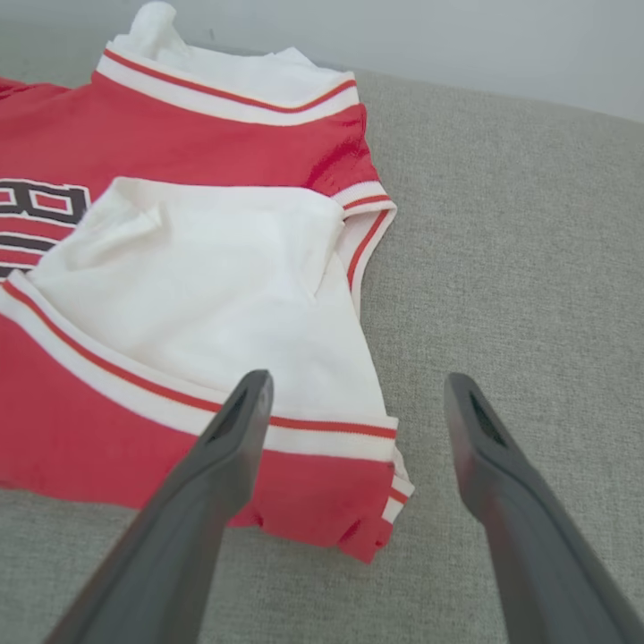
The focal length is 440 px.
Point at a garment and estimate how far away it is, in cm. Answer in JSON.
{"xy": [44, 390], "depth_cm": 14.4}
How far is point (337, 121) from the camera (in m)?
0.236
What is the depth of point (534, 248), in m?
0.245
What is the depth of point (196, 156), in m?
0.230
